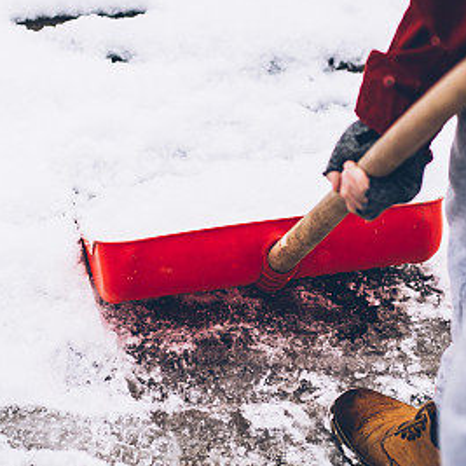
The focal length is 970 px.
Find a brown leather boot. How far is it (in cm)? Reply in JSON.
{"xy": [393, 442], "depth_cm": 133.3}
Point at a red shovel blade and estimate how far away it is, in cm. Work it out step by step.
Position in the image: (248, 252)
Edges: (91, 273), (440, 231)
Size in the image = √((440 − 91)² + (273 − 231)²) = 352 px
Actual size ≈ 53.9 cm
Distance = focal length × actual size ÷ size in the image = 970 × 53.9 ÷ 352 = 148.5 cm
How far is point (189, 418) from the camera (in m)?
1.442
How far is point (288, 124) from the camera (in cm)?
189.9
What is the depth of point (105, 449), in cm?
138.6
